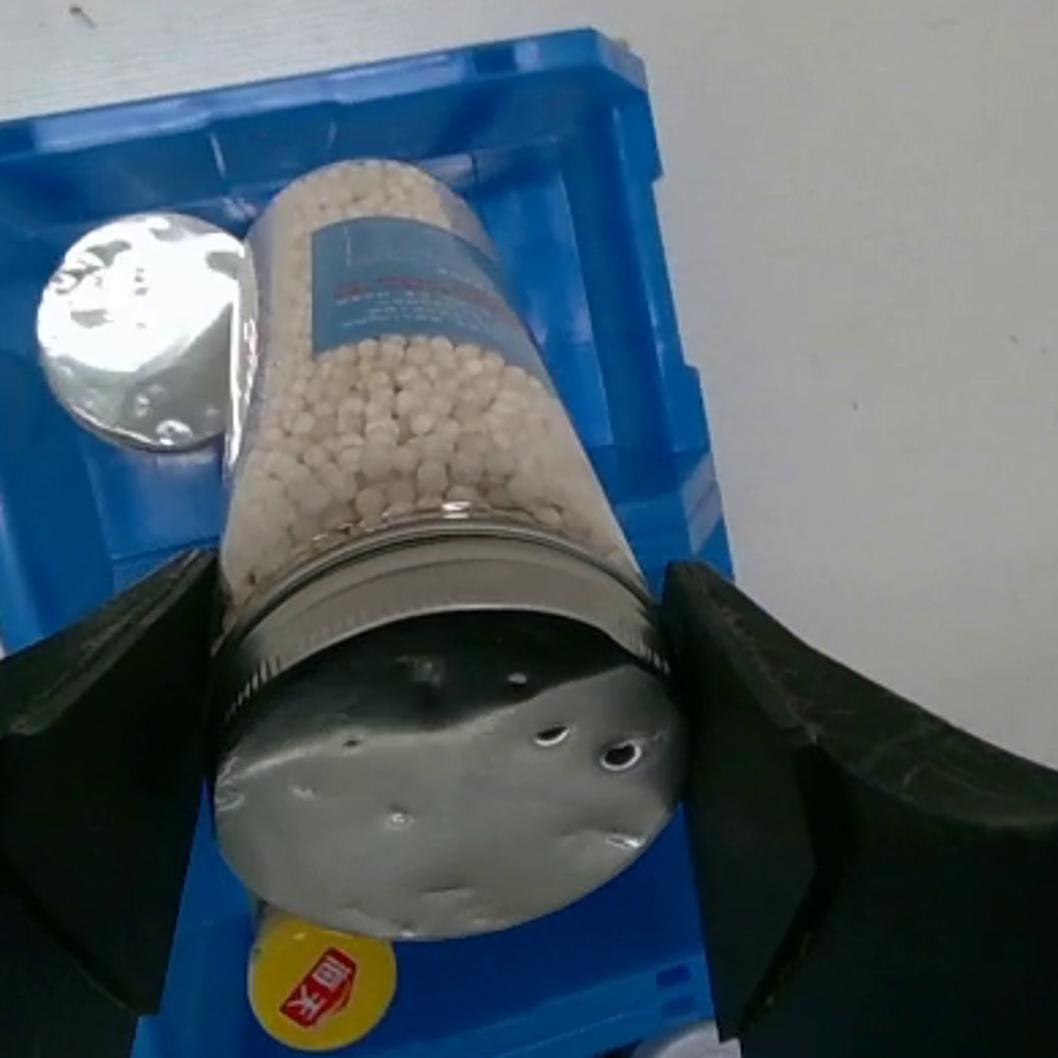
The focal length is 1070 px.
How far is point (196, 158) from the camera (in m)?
0.318
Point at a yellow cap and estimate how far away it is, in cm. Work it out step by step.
Location: (321, 983)
Edge pixels: (250, 969), (386, 1007)
Apparent size = sqrt((386 - 250)^2 + (1007 - 969)^2) = 141 px
True size ≈ 3.2 cm
Depth = focal length * true size / apparent size = 1070 * 3.2 / 141 = 24.3 cm
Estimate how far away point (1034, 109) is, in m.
0.460
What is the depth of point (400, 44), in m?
0.407
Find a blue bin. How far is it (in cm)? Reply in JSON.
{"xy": [533, 126], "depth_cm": 38.4}
